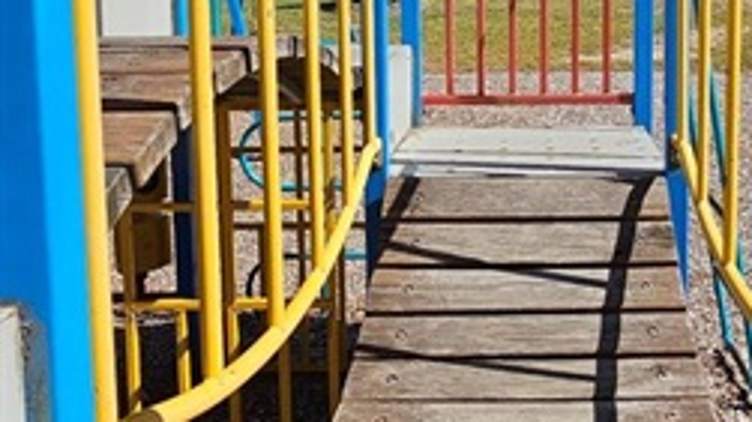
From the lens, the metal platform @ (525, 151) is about three hundred eighty-nine centimetres away.
